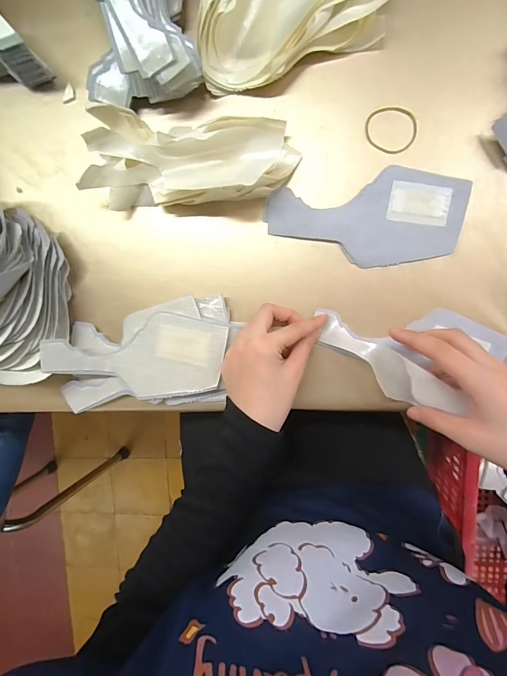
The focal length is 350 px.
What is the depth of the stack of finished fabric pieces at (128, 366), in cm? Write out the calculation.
Opposite edges: (40, 349), (237, 330)
True size ≈ 20.3 cm
Apparent size = √((237 − 40)² + (349 − 330)²) = 198 px
Depth = focal length × true size / apparent size = 350 × 20.3 / 198 = 35.9 cm
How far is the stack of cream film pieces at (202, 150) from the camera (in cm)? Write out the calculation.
Opposite edges: (84, 141), (301, 160)
True size ≈ 20.5 cm
Apparent size = √((301 − 84)² + (160 − 141)²) = 218 px
Depth = focal length × true size / apparent size = 350 × 20.5 / 218 = 32.9 cm
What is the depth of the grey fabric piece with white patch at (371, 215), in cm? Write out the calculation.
Opposite edges: (268, 233), (470, 196)
True size ≈ 19.9 cm
Apparent size = √((470 − 268)² + (233 − 196)²) = 205 px
Depth = focal length × true size / apparent size = 350 × 19.9 / 205 = 34.0 cm
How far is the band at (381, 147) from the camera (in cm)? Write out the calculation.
Opposite edges: (364, 130), (417, 130)
True size ≈ 5.1 cm
Apparent size = 417 − 364 = 53 px
Depth = focal length × true size / apparent size = 350 × 5.1 / 53 = 33.7 cm
